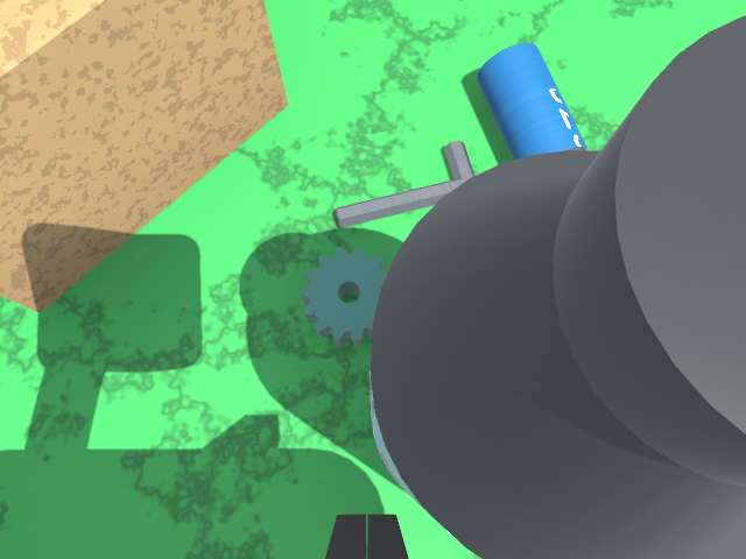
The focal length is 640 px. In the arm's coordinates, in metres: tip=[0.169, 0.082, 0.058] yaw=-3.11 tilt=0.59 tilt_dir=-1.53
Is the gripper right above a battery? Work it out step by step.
Battery: pixel (528, 103)
Spot straight below the gripper: (368, 495)
Offset right in the image ≈ 0.049 m
Offset up in the image ≈ 0.112 m
Image right, in the arm's axes = (cos(yaw), sin(yaw)) = (cos(-3.11), sin(-3.11)) = (-1.000, -0.032)
Image up, in the arm's axes = (-sin(yaw), cos(yaw)) = (0.032, -1.000)
Move = offset right × image right + offset up × image up = 0.049 × (-1.000, -0.032) + 0.112 × (0.032, -1.000) = (-0.045, -0.114) m
New position = tip + move = (0.169, 0.082) + (-0.045, -0.114) = (0.124, -0.032) m
Distance to move = √((-0.045)² + (-0.114)²) = 0.123 m
Lined up (within 0.02 m)? 0.123 ≥ 0.02, so no
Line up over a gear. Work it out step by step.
Gear: pixel (340, 283)
Spot straight below the gripper: (368, 495)
Offset right in the image ≈ -0.007 m
Offset up in the image ≈ 0.058 m
Image right, in the arm's axes = (cos(yaw), sin(yaw)) = (cos(-3.11), sin(-3.11)) = (-1.000, -0.032)
Image up, in the arm's axes = (-sin(yaw), cos(yaw)) = (0.032, -1.000)
Move = offset right × image right + offset up × image up = -0.007 × (-1.000, -0.032) + 0.058 × (0.032, -1.000) = (0.009, -0.058) m
New position = tip + move = (0.169, 0.082) + (0.009, -0.058) = (0.178, 0.024) m
Distance to move = √(0.009² + (-0.058)²) = 0.059 m
Lined up before the move (within 0.02 m)? 0.059 ≥ 0.02, so no
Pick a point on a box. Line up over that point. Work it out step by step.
Box: pixel (117, 122)
Spot straight below the gripper: (368, 495)
Offset right in the image ≈ -0.061 m
Offset up in the image ≈ 0.090 m
Image right, in the arm's axes = (cos(yaw), sin(yaw)) = (cos(-3.11), sin(-3.11)) = (-1.000, -0.032)
Image up, in the arm's axes = (-sin(yaw), cos(yaw)) = (0.032, -1.000)
Move = offset right × image right + offset up × image up = -0.061 × (-1.000, -0.032) + 0.090 × (0.032, -1.000) = (0.064, -0.088) m
New position = tip + move = (0.169, 0.082) + (0.064, -0.088) = (0.233, -0.006) m
Distance to move = √(0.064² + (-0.088)²) = 0.109 m
Lined up before the move (within 0.02 m)? 0.109 ≥ 0.02, so no
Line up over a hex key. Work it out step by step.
Hex key: pixel (412, 196)
Spot straight below the gripper: (368, 495)
Offset right in the image ≈ 0.015 m
Offset up in the image ≈ 0.089 m
Image right, in the arm's axes = (cos(yaw), sin(yaw)) = (cos(-3.11), sin(-3.11)) = (-1.000, -0.032)
Image up, in the arm's axes = (-sin(yaw), cos(yaw)) = (0.032, -1.000)
Move = offset right × image right + offset up × image up = 0.015 × (-1.000, -0.032) + 0.089 × (0.032, -1.000) = (-0.012, -0.089) m
New position = tip + move = (0.169, 0.082) + (-0.012, -0.089) = (0.157, -0.007) m
Distance to move = √((-0.012)² + (-0.089)²) = 0.090 m
Lined up before the move (within 0.02 m)? 0.090 ≥ 0.02, so no
